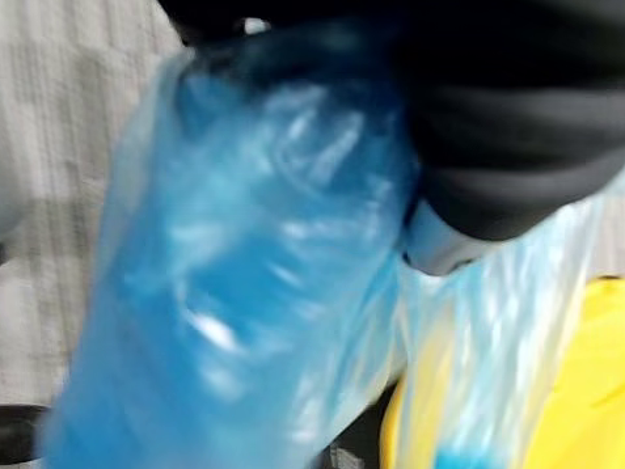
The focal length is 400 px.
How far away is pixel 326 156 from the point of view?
0.077 meters

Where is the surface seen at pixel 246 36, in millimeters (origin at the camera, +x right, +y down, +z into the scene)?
(-12, -38, 77)

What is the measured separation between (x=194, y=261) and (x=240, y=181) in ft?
0.059

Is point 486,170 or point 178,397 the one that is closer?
point 486,170

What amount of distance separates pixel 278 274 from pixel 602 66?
62mm

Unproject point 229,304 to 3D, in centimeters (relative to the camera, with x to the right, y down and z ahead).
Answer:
(-1.6, 1.4, 8.0)

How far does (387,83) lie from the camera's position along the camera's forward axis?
0.234 ft

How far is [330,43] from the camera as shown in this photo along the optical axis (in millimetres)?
70

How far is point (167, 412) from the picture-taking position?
0.279 ft

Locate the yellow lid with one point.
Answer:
(596, 434)

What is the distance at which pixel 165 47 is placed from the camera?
0.617m

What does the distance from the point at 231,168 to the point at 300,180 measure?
0.013m

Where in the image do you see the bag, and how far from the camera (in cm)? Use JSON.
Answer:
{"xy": [244, 303], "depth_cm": 8.1}

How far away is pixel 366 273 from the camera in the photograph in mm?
88

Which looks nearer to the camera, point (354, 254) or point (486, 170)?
point (486, 170)

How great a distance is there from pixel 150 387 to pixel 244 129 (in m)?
0.057

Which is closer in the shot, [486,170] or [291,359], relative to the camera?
[486,170]

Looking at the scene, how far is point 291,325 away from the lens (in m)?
0.084

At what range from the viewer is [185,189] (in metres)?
0.077
